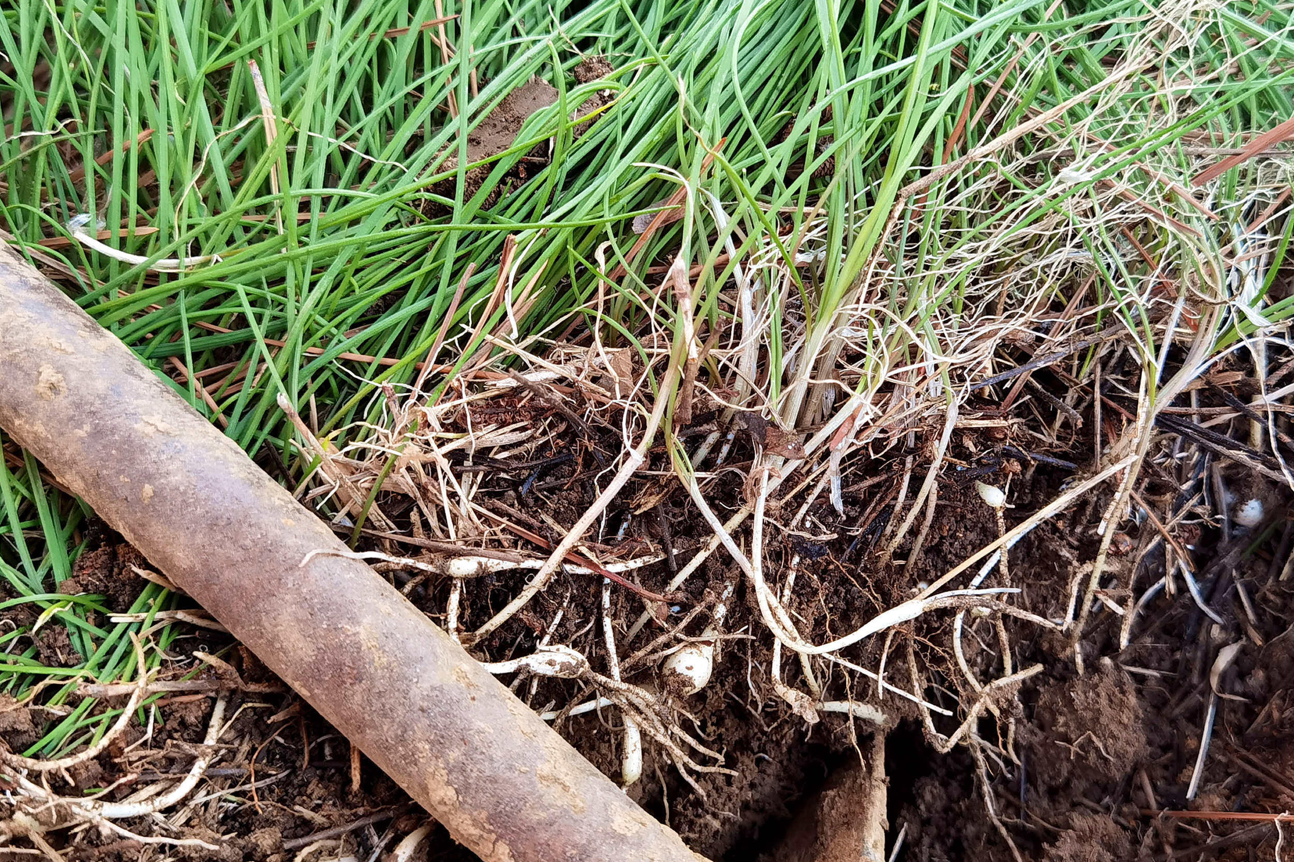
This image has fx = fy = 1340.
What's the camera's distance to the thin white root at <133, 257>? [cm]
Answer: Around 42.9 centimetres.
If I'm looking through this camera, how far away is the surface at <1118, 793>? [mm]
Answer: Around 469 millimetres.
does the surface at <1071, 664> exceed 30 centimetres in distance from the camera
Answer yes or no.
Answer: Yes.
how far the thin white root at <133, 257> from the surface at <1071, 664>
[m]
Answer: Around 0.342 metres.
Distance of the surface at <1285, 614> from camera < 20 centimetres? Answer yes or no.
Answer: No.
